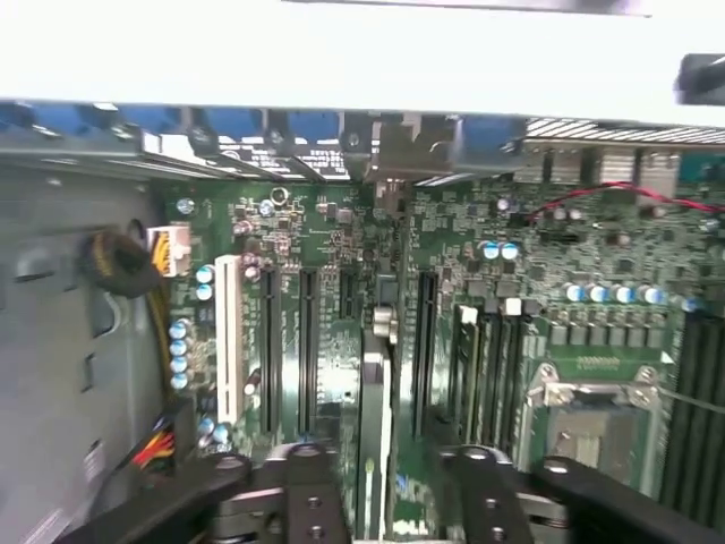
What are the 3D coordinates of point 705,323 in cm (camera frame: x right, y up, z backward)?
(18.2, -2.4, -23.3)

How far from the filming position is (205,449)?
0.240 m

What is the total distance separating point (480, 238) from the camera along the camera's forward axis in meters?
0.231

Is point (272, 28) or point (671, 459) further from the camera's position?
point (671, 459)

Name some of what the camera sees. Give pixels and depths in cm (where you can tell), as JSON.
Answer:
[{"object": "motherboard", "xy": [341, 374], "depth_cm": 24.1}, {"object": "gpu", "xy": [374, 431]}]

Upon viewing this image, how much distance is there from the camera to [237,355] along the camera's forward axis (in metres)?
0.229

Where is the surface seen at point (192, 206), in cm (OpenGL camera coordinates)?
(-8.6, 3.6, -22.7)

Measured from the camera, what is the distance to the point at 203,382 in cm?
24.0

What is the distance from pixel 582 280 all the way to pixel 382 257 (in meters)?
0.106

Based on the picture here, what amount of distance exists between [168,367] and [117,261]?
80 mm

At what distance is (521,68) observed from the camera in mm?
76

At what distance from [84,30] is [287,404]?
201 millimetres

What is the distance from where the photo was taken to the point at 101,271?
0.169m

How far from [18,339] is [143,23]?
11.9 cm

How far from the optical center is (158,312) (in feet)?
0.749

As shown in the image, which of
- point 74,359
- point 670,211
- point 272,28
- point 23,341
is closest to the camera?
point 272,28

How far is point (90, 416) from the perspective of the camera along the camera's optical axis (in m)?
0.182

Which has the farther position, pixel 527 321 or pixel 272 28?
pixel 527 321
